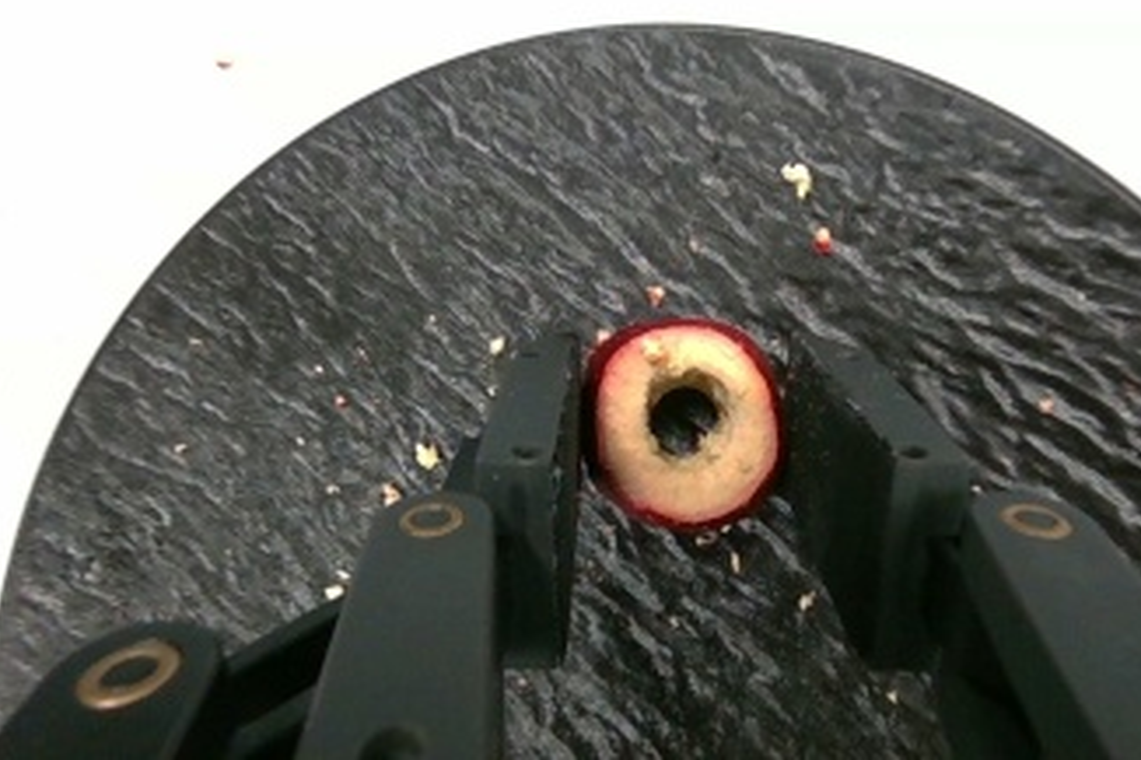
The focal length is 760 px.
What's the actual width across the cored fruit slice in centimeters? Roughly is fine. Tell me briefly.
Width-wise, the cored fruit slice comes in at 2 cm.
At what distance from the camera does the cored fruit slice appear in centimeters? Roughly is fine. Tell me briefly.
The z-distance from the camera to the cored fruit slice is 9 cm.
